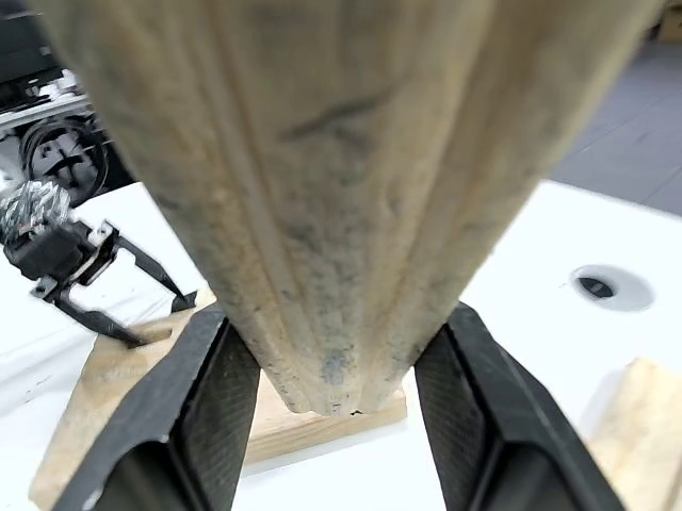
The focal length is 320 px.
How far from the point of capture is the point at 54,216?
0.230 m

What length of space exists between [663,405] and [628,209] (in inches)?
9.09

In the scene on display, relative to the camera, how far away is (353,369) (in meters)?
0.079

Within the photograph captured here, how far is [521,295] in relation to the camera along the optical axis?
0.278 metres

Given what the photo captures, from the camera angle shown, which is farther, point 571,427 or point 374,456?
point 374,456

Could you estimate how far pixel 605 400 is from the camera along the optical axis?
0.204 m

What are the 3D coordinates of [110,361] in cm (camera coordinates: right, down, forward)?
(-18.5, 7.0, 26.4)

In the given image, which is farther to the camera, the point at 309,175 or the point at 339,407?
the point at 339,407

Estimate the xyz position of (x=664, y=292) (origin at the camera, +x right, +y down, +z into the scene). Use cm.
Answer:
(26.2, 1.3, 25.7)

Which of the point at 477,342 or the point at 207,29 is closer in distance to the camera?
the point at 207,29

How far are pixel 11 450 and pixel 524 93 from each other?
0.388 metres

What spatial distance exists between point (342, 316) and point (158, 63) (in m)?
0.045

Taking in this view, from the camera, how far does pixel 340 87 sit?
1.35 inches

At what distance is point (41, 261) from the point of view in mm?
226

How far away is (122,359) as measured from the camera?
26.6 centimetres

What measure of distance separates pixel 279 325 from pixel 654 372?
0.270 metres

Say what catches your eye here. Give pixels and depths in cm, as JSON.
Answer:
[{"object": "leg", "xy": [341, 192], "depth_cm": 4.3}]

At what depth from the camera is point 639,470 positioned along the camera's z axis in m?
0.173
